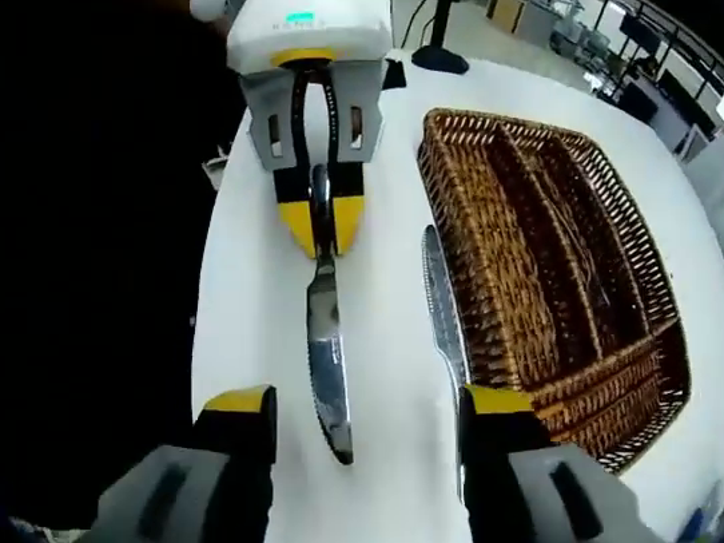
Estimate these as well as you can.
- Which sits in front relative to the camera, the brown wicker tray at (561, 265) or point (294, 98)?
= point (294, 98)
- Camera-to-point (207, 340) range in cm? Just the number.
= 18.9
- what is distance of point (456, 363) to the camera
Report lengths in cm. Just the number.
= 18.9
- How much further away from here is point (441, 308) than point (293, 492) in cm? Just the number.
= 6.2
